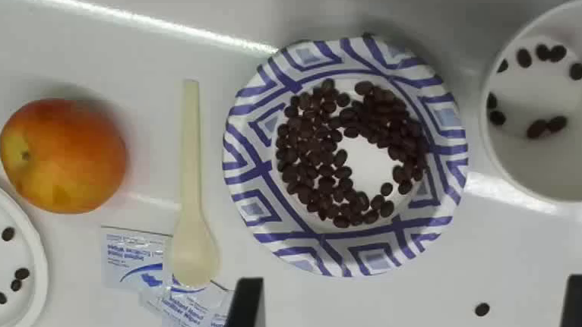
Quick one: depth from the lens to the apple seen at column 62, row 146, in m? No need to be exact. around 0.34m
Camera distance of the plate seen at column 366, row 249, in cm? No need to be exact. around 37cm
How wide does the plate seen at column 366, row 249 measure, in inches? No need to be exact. around 6in
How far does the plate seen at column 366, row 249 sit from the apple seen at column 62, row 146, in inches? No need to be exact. around 8in
